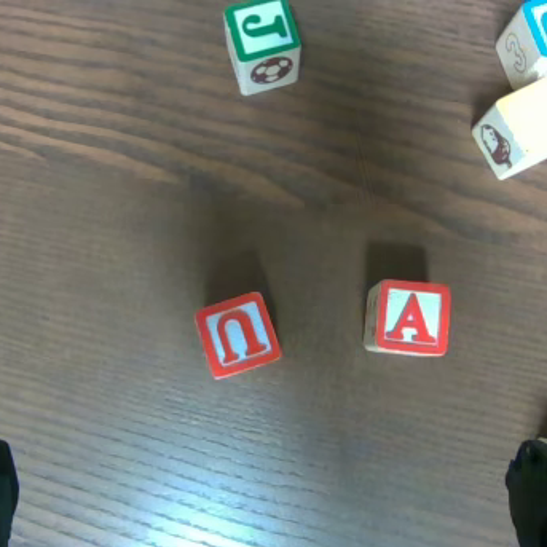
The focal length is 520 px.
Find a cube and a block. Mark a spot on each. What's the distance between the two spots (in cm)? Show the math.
Cube: pixel (531, 121), depth ~ 22.8 cm
Block: pixel (262, 34), depth ~ 23.7 cm
Offset across the image ~ 12.7 cm
Depth offset = 23.7 - 22.8 = 0.9 cm
Straight-line distance = sqrt(offset across the image**2 + depth offset**2) = sqrt(12.7**2 + 0.9**2) = 12.7 cm
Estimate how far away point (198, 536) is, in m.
0.236
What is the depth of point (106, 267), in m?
0.254
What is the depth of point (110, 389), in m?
0.246
